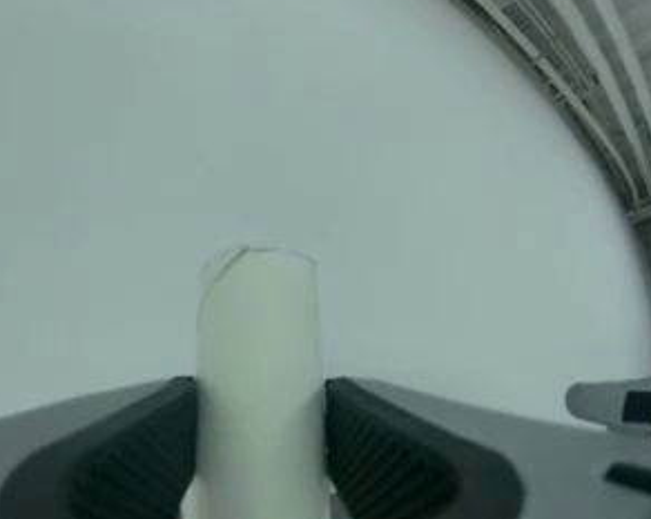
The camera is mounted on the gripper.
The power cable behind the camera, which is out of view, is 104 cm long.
Question: camera to the old roll @ (261,413) distance pls
Use m.
Answer: 0.105

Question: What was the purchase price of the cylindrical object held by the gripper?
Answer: The price of the cylindrical object cannot be determined from the photo.

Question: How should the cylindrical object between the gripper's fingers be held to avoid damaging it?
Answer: Gently, without squeezing hard

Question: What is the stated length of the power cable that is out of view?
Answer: 104 cm

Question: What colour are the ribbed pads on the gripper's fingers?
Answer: The ribbed pads are black.

Question: What is the distance between the camera and the spot at (493,188)? Use m.
Answer: 0.698

